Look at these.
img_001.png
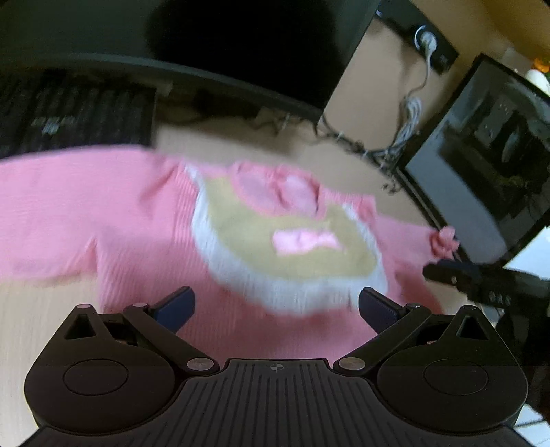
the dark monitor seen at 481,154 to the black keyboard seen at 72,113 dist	64.3 cm
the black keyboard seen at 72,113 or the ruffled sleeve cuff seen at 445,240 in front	the black keyboard
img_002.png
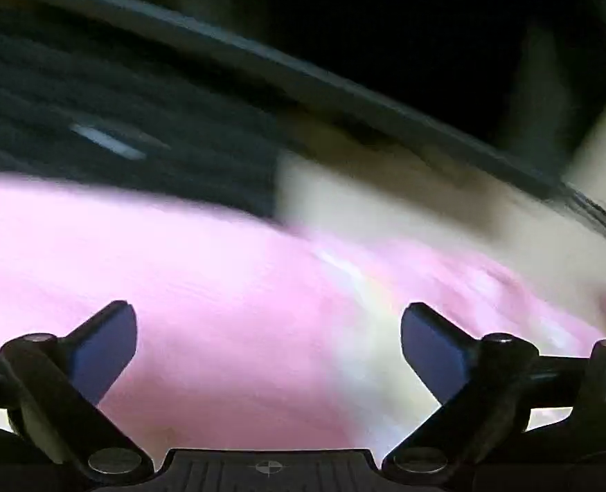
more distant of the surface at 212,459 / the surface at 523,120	the surface at 523,120
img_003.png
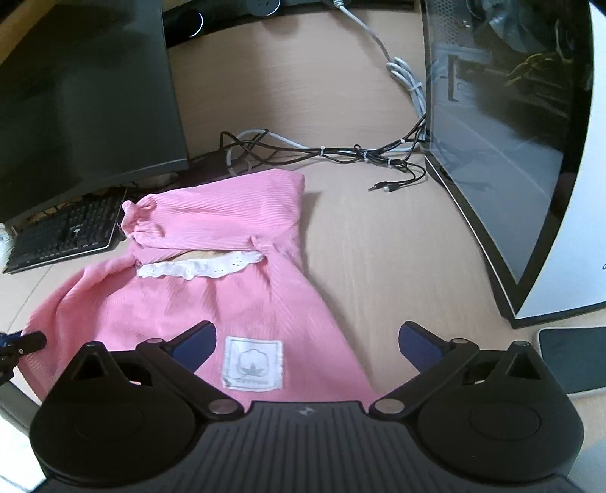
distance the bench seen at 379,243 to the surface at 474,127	17.8 cm
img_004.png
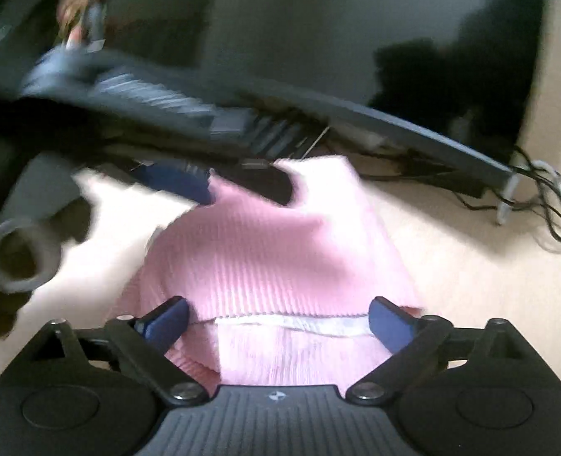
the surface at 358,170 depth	36.7 cm
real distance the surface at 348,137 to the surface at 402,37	19.3 cm
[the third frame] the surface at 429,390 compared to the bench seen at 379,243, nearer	the surface at 429,390
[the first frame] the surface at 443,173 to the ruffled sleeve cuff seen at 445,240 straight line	15.8 cm
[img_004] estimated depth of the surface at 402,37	19.4 cm
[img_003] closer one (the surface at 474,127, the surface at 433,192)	the surface at 474,127
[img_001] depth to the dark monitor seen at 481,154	38.2 cm
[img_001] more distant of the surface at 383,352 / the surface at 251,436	the surface at 383,352
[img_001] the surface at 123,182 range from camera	17.2 cm
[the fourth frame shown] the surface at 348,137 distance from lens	38.4 cm
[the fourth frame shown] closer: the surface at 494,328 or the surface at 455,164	the surface at 494,328
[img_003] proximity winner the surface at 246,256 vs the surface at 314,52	the surface at 246,256
